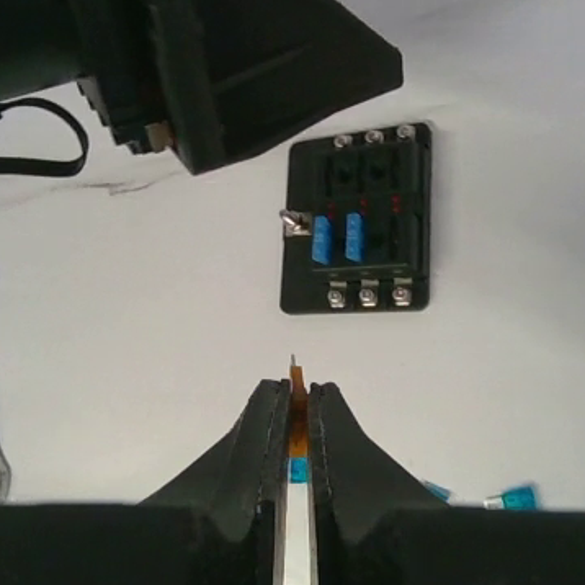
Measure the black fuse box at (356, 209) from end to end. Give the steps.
Real span ≈ 8.2 cm
Endpoints: (356, 134), (356, 311)
Span in the image = 311 − 134 = 177 px
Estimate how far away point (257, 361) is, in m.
0.302
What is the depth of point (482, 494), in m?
0.250
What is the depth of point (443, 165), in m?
0.278
